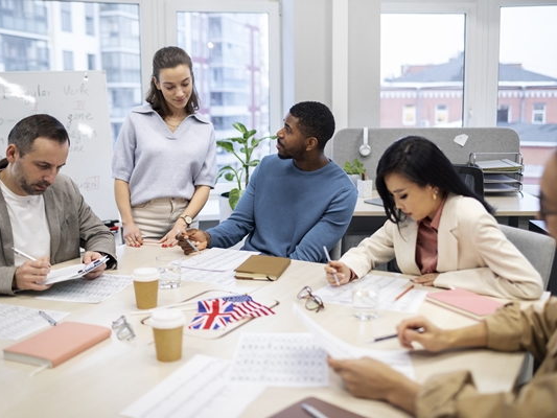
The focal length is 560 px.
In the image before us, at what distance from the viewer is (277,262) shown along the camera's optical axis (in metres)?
1.85

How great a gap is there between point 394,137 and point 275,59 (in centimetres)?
109

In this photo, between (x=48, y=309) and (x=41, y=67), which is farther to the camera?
(x=41, y=67)

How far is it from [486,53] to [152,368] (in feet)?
12.3

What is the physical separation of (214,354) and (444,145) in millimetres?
2784

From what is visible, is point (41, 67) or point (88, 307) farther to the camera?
point (41, 67)

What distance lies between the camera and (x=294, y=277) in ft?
5.82

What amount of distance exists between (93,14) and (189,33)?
654 mm

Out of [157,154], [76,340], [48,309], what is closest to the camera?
[76,340]

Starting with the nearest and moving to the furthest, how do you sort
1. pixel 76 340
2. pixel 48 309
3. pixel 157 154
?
1. pixel 76 340
2. pixel 48 309
3. pixel 157 154

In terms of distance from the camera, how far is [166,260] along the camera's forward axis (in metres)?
1.75

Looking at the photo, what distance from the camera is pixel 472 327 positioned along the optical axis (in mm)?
1181

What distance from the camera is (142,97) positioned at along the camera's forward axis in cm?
394

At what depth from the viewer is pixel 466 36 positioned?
4111 millimetres

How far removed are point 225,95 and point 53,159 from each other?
2372 mm

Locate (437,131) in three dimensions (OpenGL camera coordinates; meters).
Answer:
(1.03, 0.51, -3.61)

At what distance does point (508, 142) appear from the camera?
357 centimetres

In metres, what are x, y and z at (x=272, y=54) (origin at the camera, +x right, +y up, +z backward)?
(-0.05, 1.12, -4.04)

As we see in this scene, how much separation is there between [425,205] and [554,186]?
0.81 metres

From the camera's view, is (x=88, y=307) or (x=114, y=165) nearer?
(x=88, y=307)

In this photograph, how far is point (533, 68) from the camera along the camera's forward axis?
163 inches

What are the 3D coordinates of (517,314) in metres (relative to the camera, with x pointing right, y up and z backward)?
(0.51, -0.23, -1.19)

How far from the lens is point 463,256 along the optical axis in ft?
5.35
